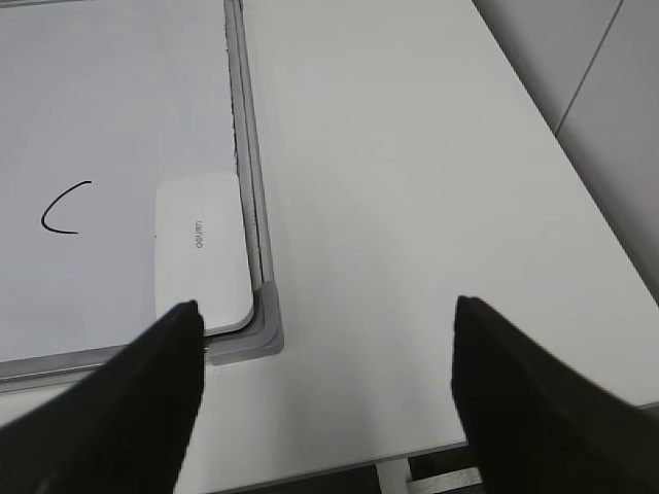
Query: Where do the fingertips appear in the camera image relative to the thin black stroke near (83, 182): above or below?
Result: Below
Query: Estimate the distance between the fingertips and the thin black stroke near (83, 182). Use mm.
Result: About 362mm
